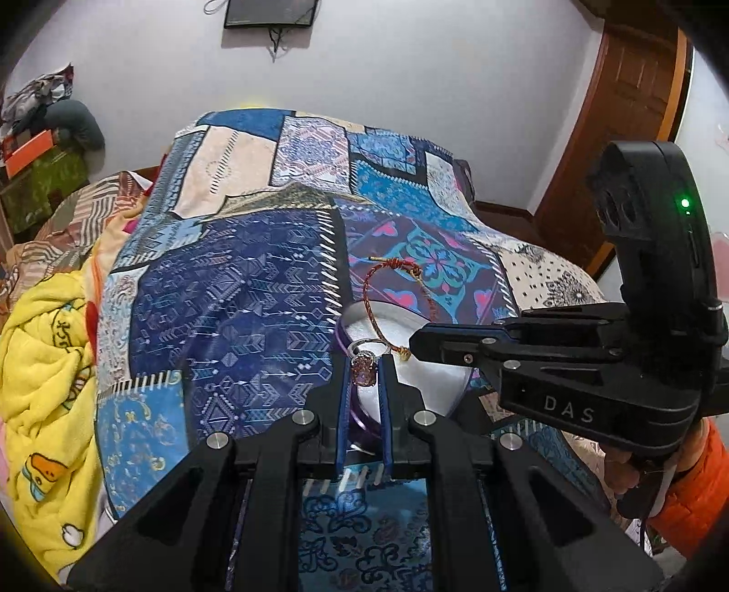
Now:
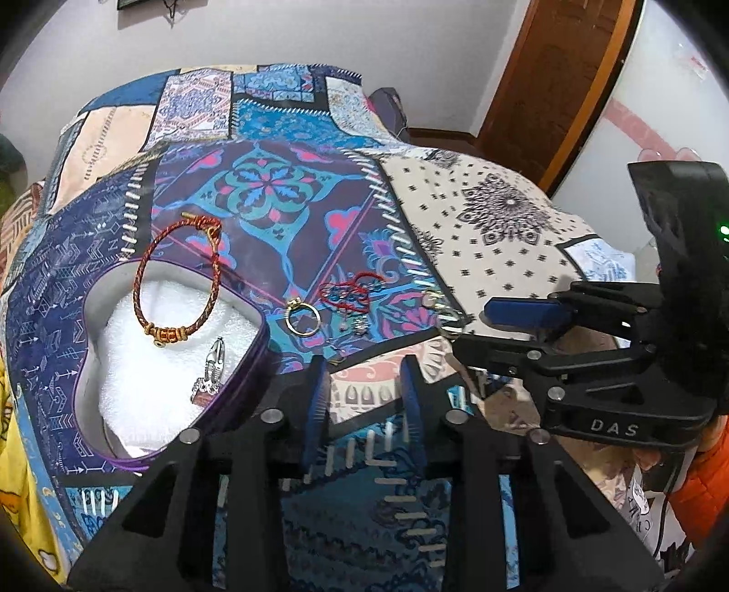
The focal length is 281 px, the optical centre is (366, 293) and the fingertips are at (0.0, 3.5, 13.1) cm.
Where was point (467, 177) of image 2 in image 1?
[549, 272]
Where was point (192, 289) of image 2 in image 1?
[409, 329]
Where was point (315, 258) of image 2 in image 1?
[470, 321]
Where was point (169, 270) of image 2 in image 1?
[390, 311]
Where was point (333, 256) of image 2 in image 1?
[479, 322]
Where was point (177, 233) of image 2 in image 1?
[373, 282]
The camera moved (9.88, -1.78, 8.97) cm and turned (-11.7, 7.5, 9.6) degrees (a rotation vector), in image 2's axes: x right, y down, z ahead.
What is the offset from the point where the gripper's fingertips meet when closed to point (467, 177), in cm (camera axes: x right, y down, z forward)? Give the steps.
In image 1: (549, 272)
Lens distortion: too large to triangulate
Depth ≈ 27.4 cm
Right of the camera ≈ 11.1 cm
Down from the camera ≈ -12.7 cm
From the fingertips = (right, down, depth) - fingertips = (11.1, -12.7, 27.4) - (0.0, 3.5, 13.1) = (11.1, -16.2, 14.3) cm
Between the fingers? no
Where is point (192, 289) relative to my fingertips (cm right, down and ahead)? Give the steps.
In image 1: (409, 329)
Lens distortion: too large to triangulate
Depth ≈ 11.4 cm
Right of the camera ≈ -8.2 cm
Down from the camera ≈ -0.2 cm
From the fingertips = (right, down, depth) - fingertips = (-8.2, -0.2, 11.4) - (0.0, 3.5, 13.1) = (-8.2, -3.7, -1.7) cm
Between the fingers? no
